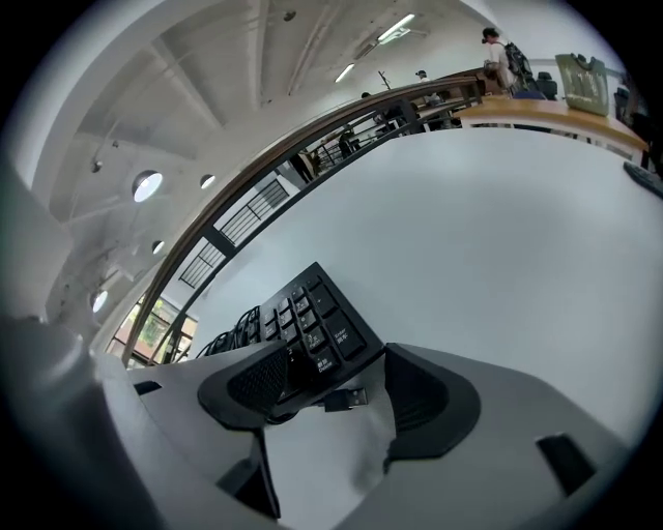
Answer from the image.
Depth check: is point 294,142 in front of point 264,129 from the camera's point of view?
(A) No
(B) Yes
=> B
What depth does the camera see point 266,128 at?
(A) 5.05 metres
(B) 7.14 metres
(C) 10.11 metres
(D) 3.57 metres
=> D
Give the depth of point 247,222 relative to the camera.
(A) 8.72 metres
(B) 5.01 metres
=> B
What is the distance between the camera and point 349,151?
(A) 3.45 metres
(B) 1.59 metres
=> A
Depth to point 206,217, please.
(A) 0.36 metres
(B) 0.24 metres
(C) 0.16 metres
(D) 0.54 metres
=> D
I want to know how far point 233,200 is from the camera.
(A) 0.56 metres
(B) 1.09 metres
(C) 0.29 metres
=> A
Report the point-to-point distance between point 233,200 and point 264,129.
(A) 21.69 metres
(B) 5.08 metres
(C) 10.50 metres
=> B
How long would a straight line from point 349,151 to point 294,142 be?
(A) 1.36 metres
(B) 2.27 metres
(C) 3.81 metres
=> C
